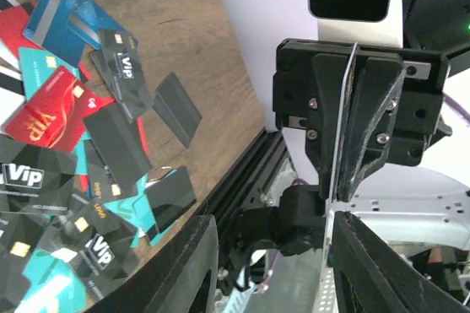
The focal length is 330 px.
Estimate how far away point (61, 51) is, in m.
0.315
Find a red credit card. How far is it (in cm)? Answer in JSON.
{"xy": [49, 121], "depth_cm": 28.7}
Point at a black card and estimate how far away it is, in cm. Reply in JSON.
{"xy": [36, 177], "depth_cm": 26.6}
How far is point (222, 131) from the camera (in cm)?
55.9
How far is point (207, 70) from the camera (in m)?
0.561
